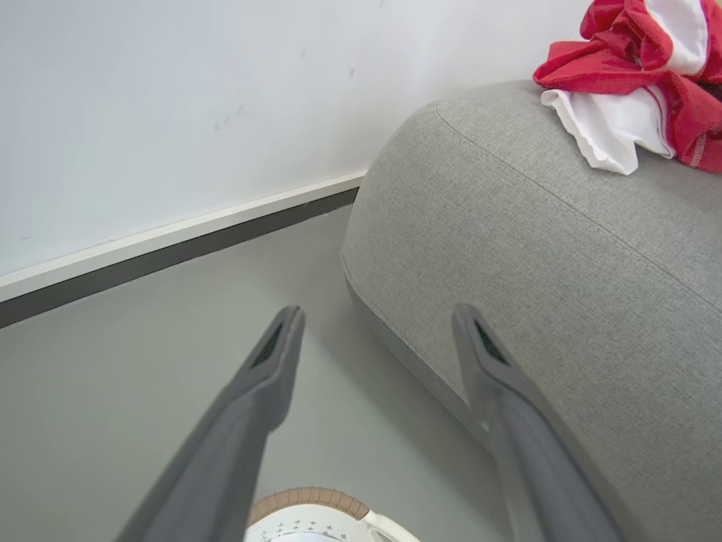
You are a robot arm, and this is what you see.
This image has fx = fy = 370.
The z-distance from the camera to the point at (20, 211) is 36.3 centimeters.
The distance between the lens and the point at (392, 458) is 42.1 centimeters.
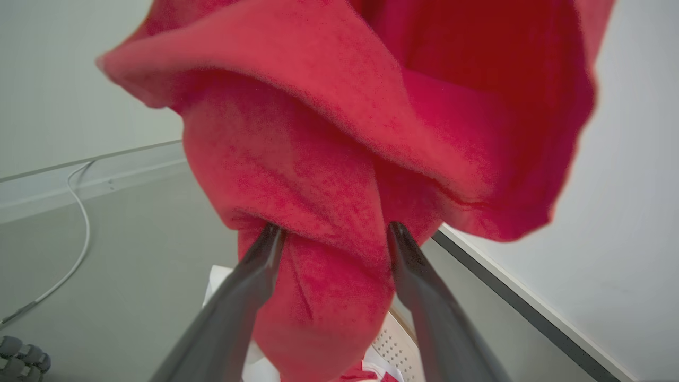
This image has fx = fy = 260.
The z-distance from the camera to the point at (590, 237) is 48.9 centimeters.
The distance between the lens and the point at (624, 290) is 46.9 centimeters.
